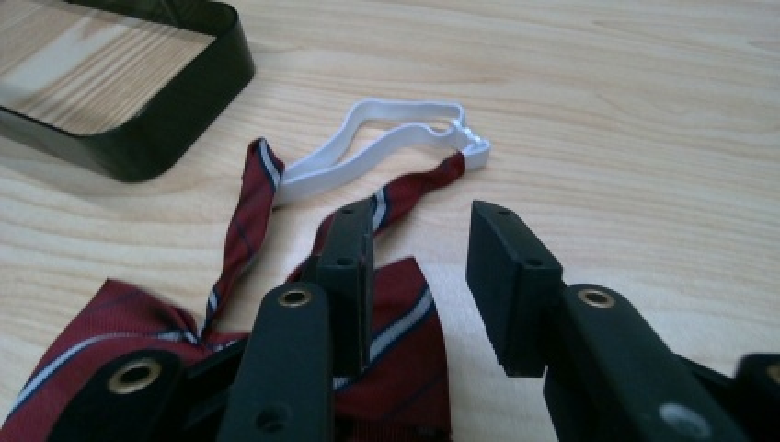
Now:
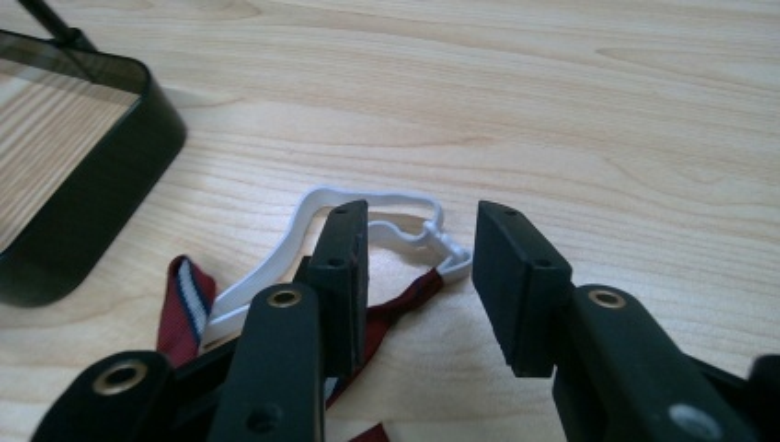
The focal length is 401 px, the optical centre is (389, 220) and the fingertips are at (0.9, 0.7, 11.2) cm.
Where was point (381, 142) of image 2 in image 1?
[415, 79]
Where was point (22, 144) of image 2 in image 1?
[126, 68]
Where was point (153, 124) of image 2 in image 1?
[229, 58]
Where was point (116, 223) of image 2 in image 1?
[200, 126]
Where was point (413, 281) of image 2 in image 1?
[443, 159]
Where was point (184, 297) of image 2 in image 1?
[262, 164]
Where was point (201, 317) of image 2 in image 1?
[276, 176]
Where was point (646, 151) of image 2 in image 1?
[630, 91]
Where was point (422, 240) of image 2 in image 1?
[449, 134]
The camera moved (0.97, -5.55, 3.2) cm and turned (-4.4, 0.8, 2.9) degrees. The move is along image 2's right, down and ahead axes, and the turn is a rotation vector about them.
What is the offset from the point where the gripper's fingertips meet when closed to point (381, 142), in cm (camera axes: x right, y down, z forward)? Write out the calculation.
In image 1: (415, 79)
Lens distortion: small
Corrected for the turn = (415, 79) rotated by (4.4, -0.8, -2.9) degrees = (402, 42)
Disparity in y = 42 - 142 = -100 px
Pixels from centre = 42 - 220 = -178 px
Depth = (focal length × move down - pixels from centre × move ahead) / disparity = (401 × (-5.55) - (-178) × 3.2) / (-100) = (-2225.55 - (-569.6)) / (-100) = -1655.95 / (-100) = 16.6 cm
Right of the camera = (x - centre x) × depth / focal length = (381 - 389) × 16.6 / 401 = -0.3 cm
Down from the camera = (y - centre y) × depth / focal length = (142 - 220) × 16.6 / 401 = -3.2 cm
From the fingertips = (right, down, depth) - fingertips = (-0.3, -3.2, 16.6) - (0.9, 0.7, 11.2) = (-1.2, -3.9, 5.4) cm
Between the fingers? no
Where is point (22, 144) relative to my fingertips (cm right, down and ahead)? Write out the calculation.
In image 1: (126, 68)
Lens distortion: small
Corrected for the turn = (126, 68) rotated by (4.4, -0.8, -2.9) degrees = (101, 44)
Disparity in y = 44 - 144 = -100 px
Pixels from centre = 44 - 220 = -176 px
Depth = (focal length × move down - pixels from centre × move ahead) / disparity = (401 × (-5.55) - (-176) × 3.2) / (-100) = (-2225.55 - (-563.2)) / (-100) = -1662.35 / (-100) = 16.6 cm
Right of the camera = (x - centre x) × depth / focal length = (22 - 389) × 16.6 / 401 = -15.2 cm
Down from the camera = (y - centre y) × depth / focal length = (144 - 220) × 16.6 / 401 = -3.1 cm
From the fingertips = (right, down, depth) - fingertips = (-15.2, -3.1, 16.6) - (0.9, 0.7, 11.2) = (-16.1, -3.8, 5.4) cm
Between the fingers? no
